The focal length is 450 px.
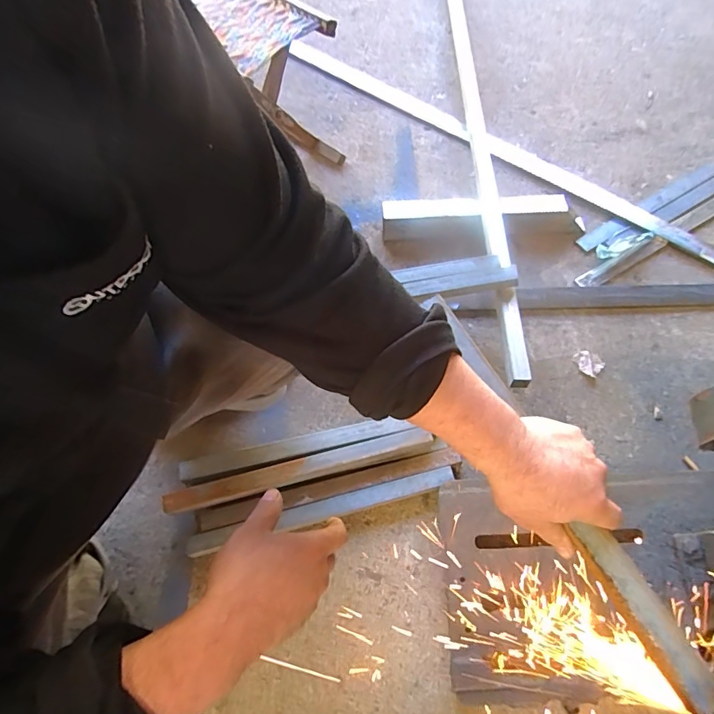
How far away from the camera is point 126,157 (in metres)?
0.22

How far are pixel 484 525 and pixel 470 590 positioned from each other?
0.10 metres

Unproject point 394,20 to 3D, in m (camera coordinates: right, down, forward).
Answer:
(0.115, -0.992, 1.400)

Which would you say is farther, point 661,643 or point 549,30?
point 549,30

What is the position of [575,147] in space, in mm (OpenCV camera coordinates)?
(553, -524, 1137)

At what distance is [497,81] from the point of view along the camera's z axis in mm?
1259

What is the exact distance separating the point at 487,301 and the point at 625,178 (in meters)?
0.53

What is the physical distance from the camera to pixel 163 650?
0.978ft

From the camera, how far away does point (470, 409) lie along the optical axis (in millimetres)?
370

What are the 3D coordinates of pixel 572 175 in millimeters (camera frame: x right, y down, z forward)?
(513, -427, 1068)

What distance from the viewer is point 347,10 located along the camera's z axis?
146.2 cm

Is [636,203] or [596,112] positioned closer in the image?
[636,203]

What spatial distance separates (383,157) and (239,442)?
77.6cm

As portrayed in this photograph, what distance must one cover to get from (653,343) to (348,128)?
0.89 m

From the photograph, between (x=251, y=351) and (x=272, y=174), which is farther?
(x=251, y=351)

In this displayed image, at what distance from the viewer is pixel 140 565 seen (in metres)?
0.73

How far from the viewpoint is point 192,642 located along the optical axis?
0.30m

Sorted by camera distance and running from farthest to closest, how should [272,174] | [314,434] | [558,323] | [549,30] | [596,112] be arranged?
[549,30] > [596,112] > [558,323] > [314,434] > [272,174]

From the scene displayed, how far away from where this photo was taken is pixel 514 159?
112.9 cm

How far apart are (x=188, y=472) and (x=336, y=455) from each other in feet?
0.78

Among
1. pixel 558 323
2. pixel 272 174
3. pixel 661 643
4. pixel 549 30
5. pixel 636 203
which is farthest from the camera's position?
pixel 549 30

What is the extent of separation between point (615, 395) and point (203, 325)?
0.75 m

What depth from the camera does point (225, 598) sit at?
32.6cm
